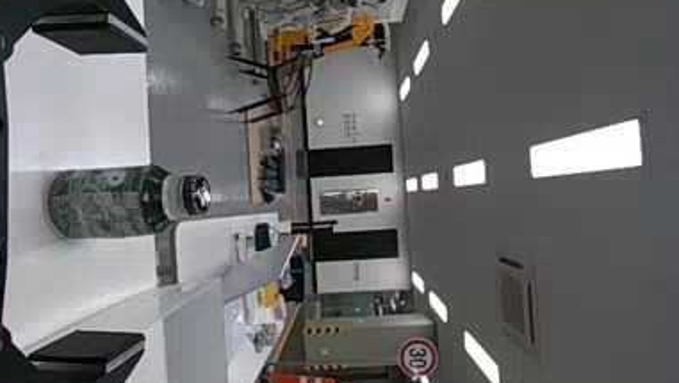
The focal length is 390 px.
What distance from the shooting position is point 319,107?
7.765m

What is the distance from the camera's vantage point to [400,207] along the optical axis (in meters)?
8.179

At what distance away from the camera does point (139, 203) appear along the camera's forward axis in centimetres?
32.4

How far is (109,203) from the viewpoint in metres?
0.324

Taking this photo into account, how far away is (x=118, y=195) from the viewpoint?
32.3cm
